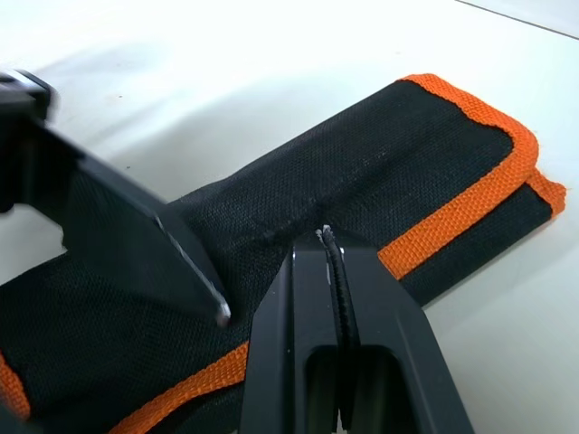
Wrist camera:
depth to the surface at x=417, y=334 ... 6 cm
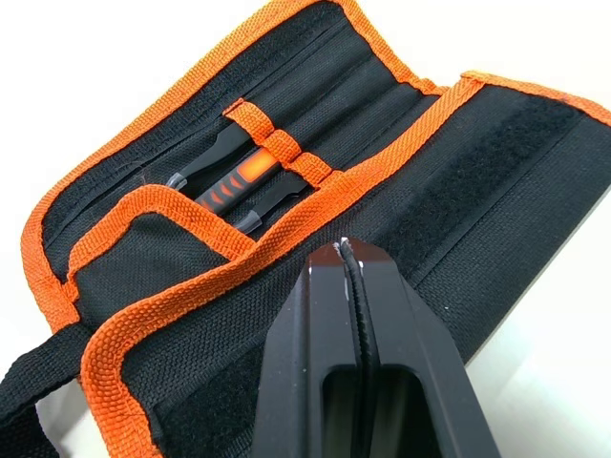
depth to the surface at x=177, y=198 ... 13 cm
